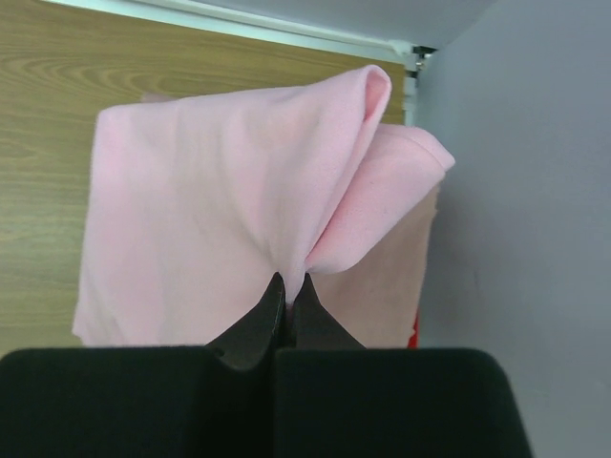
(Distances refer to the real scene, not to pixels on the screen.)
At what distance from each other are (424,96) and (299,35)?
0.551 ft

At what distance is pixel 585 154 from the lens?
0.832 feet

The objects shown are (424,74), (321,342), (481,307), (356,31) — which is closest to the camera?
(321,342)

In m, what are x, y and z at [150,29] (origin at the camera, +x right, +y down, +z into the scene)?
(-0.152, -0.194, 0.357)

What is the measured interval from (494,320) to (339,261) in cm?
25.3

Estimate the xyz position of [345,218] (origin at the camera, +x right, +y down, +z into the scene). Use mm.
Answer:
(13, -5, 135)

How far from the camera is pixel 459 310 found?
1.212 feet

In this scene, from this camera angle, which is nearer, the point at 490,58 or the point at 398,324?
the point at 398,324

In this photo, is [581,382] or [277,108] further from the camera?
[581,382]

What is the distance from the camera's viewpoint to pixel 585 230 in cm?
25.1

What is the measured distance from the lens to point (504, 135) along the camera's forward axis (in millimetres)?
328

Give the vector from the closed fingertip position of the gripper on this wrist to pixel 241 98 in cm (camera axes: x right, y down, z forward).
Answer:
(-3.4, -9.9, 7.4)

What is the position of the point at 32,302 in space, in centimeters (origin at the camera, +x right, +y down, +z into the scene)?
(-24.8, 6.5, 33.3)

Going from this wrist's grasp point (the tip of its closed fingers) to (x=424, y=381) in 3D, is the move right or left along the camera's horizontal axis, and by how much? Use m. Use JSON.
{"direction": "right", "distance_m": 0.016}

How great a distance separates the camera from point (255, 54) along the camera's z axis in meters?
0.382

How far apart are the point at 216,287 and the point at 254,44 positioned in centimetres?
27.1

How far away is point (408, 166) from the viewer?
0.141 metres

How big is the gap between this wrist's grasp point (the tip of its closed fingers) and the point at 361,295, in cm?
17.0

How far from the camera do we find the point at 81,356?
3.3cm

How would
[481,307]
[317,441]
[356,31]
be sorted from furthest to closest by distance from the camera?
[356,31] > [481,307] > [317,441]

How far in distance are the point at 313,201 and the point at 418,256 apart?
0.730 feet

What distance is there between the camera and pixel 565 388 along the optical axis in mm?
257

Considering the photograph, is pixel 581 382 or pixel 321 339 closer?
pixel 321 339

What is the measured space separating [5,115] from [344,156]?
0.355 m

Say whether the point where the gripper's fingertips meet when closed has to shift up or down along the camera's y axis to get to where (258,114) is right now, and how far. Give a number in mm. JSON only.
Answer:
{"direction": "up", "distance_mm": 84}

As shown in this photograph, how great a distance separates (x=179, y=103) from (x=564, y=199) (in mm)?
282

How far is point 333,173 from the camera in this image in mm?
124
